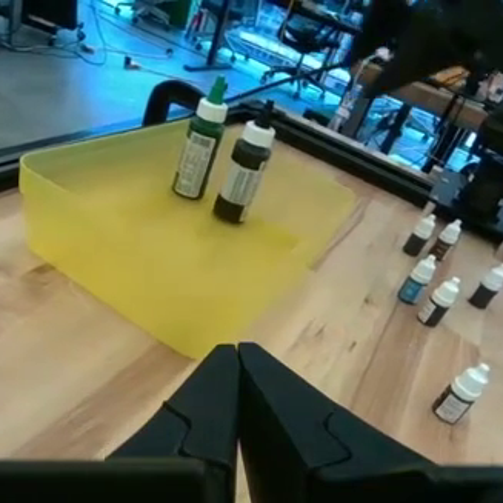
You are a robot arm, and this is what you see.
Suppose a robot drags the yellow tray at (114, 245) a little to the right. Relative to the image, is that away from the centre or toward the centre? Toward the centre
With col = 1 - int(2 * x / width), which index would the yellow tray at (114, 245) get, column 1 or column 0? Column 1
